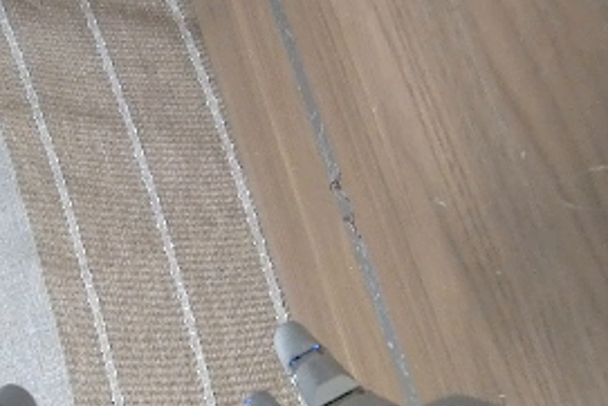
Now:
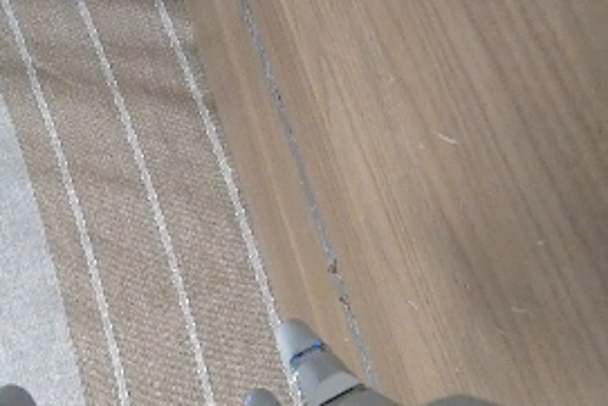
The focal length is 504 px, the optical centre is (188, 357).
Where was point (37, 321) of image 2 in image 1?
[9, 271]
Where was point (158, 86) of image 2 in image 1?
[135, 8]
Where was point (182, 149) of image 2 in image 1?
[164, 78]
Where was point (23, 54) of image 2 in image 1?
out of view
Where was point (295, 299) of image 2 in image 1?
[289, 236]
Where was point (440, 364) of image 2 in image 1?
[470, 277]
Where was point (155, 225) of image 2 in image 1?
[136, 163]
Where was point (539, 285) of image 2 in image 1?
out of view
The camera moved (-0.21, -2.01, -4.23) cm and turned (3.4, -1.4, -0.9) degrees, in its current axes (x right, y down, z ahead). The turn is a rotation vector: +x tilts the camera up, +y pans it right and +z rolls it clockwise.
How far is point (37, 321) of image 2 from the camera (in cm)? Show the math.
Same point in image 1: (9, 271)
Lens distortion: small, but non-square pixels can throw off triangulation
Depth ≈ 65.2 cm
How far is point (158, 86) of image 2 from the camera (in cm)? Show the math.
Same point in image 1: (135, 8)
Lens distortion: small, but non-square pixels can throw off triangulation
Depth ≈ 70.6 cm
